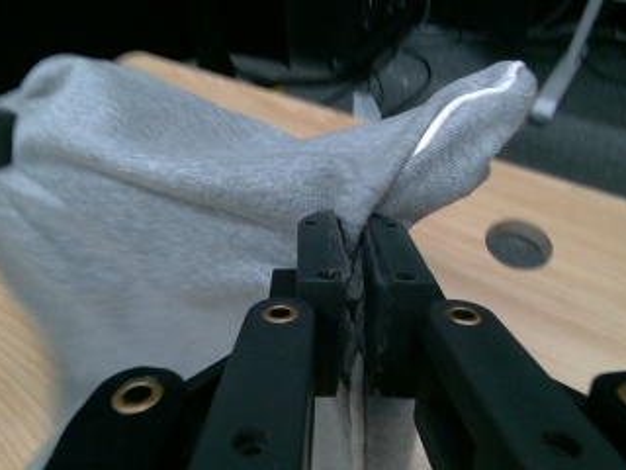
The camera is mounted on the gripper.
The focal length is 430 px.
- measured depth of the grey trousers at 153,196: 142 millimetres.
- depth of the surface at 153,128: 161 millimetres.
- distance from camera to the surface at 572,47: 1457 millimetres.
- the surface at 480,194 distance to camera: 371 millimetres.
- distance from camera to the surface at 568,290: 307 millimetres.
